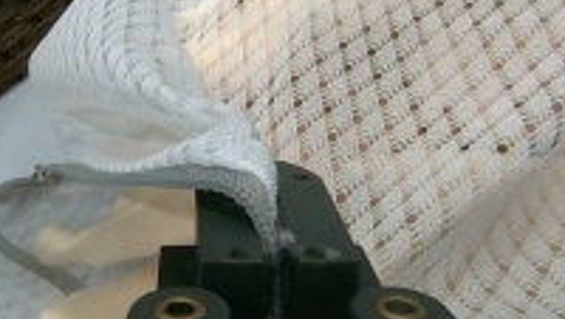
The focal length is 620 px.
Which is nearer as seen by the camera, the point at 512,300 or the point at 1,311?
the point at 512,300

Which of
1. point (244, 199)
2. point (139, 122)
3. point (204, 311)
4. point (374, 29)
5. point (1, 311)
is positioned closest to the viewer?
point (204, 311)

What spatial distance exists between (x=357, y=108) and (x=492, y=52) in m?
0.035

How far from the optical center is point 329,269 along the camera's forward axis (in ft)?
0.266

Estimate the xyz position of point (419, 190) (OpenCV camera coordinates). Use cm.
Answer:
(2.9, 0.7, 13.5)

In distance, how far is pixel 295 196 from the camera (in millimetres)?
101

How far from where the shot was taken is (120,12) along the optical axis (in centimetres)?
15.5

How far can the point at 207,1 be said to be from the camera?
0.171 metres

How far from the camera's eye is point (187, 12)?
17.0 cm

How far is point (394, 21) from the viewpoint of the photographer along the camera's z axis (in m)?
0.159

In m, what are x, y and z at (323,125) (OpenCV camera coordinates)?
(0.009, -0.008, 0.146)

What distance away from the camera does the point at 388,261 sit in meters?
0.129

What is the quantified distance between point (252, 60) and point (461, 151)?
56 millimetres

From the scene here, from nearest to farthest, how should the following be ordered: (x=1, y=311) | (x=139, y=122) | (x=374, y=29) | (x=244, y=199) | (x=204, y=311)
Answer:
(x=204, y=311), (x=244, y=199), (x=139, y=122), (x=374, y=29), (x=1, y=311)

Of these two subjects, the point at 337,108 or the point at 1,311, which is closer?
the point at 337,108

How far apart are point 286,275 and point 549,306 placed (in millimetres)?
88

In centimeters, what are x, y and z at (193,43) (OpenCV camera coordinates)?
(-2.4, -3.1, 16.4)

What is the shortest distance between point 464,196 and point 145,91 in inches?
2.80

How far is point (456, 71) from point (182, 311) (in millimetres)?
100

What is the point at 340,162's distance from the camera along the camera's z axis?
14.1 cm

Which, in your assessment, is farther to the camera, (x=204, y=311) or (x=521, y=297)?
(x=521, y=297)

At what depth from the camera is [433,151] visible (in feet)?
0.456

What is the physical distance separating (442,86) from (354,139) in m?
0.025
